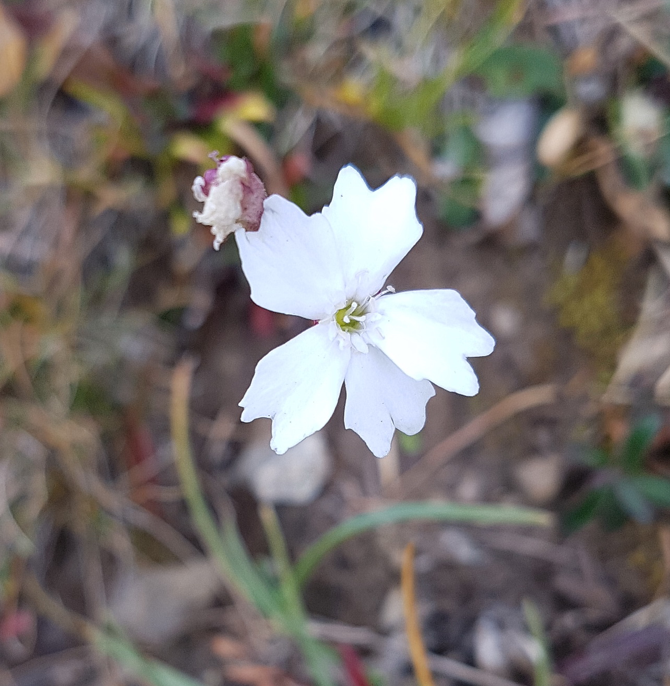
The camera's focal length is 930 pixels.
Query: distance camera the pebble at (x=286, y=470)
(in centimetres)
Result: 13.0 cm
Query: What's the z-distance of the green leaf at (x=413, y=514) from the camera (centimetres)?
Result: 10.3 cm
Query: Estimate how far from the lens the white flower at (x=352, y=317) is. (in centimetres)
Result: 8.8 cm
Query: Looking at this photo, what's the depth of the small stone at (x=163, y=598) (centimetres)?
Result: 13.5 cm
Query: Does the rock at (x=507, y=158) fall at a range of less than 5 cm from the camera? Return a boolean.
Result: False
